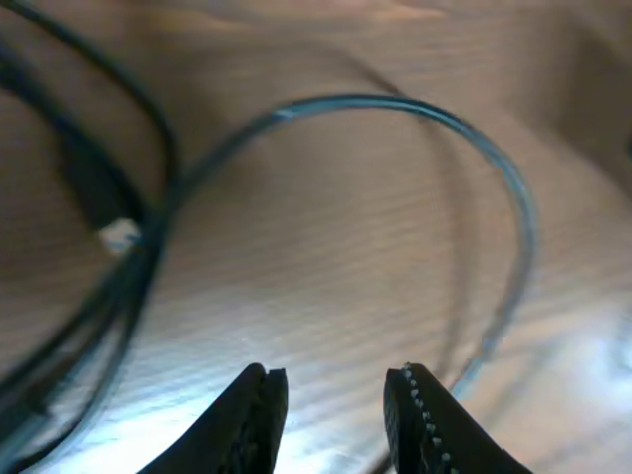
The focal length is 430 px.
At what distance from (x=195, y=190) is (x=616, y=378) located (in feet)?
0.852

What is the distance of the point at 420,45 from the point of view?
0.668 feet

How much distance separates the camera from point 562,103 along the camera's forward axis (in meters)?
0.237

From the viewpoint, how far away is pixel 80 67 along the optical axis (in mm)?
153

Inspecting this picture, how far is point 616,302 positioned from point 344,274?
181 millimetres

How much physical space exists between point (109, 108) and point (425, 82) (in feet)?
0.454

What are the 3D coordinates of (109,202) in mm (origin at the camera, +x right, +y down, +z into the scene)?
(-72, -12, 153)

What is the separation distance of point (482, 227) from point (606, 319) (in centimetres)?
10.7

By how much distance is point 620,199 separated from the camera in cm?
25.2

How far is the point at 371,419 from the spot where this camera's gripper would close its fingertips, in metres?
0.105

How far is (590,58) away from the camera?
0.247 meters

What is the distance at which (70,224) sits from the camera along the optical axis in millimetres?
150

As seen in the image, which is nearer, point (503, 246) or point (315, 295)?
point (315, 295)

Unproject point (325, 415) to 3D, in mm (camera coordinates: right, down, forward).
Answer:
(4, 75, 179)

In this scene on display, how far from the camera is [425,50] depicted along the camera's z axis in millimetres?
205

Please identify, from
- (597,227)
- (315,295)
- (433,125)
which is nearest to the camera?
(315,295)

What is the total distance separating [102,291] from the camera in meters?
0.152

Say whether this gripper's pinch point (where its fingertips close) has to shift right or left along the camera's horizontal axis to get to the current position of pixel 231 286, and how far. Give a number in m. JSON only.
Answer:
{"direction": "left", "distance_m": 0.037}

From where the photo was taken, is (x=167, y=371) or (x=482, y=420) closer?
(x=167, y=371)

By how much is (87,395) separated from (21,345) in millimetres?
27

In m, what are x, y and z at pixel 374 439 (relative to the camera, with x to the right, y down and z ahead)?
(0.026, 0.089, 0.187)

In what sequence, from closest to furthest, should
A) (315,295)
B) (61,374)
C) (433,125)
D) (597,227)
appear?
(61,374), (315,295), (433,125), (597,227)

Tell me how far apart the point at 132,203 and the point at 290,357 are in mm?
84

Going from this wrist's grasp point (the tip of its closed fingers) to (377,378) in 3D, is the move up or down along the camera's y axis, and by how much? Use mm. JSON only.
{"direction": "down", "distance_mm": 29}

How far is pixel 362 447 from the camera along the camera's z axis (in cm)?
18.5

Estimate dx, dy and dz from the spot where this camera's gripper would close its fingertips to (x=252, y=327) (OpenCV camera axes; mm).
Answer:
(-29, 2, 75)
